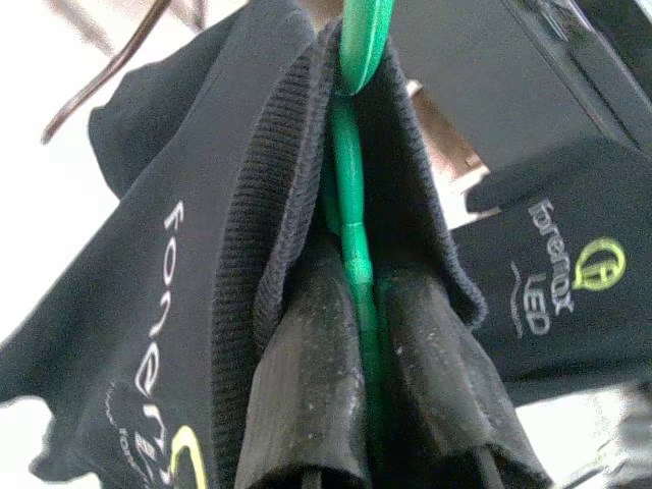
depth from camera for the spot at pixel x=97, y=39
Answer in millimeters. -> 925mm
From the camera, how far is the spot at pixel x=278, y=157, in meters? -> 0.079m
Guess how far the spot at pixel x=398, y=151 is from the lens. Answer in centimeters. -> 7.6cm
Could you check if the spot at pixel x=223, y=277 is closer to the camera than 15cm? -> Yes
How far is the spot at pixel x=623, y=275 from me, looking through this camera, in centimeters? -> 56.9cm
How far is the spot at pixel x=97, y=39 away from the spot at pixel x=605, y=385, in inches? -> 46.5in
